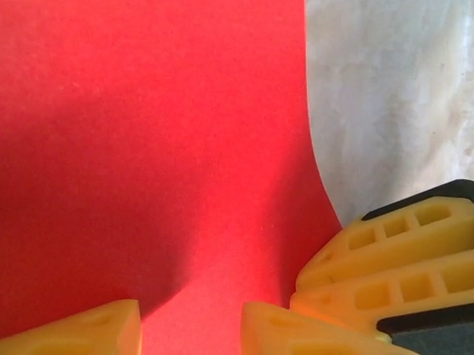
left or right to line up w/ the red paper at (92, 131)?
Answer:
left
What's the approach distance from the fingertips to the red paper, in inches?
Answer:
0.3
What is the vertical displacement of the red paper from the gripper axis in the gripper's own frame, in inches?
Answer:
1.8 up
